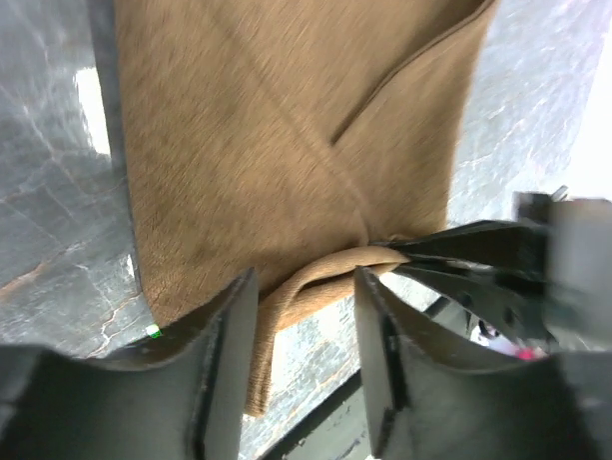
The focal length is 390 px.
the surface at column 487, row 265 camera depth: 7.0 inches
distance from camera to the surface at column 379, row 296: 4.6 inches
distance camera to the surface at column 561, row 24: 16.1 inches
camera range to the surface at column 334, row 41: 7.4 inches
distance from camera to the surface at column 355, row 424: 13.7 inches
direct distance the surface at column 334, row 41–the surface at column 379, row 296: 5.2 inches
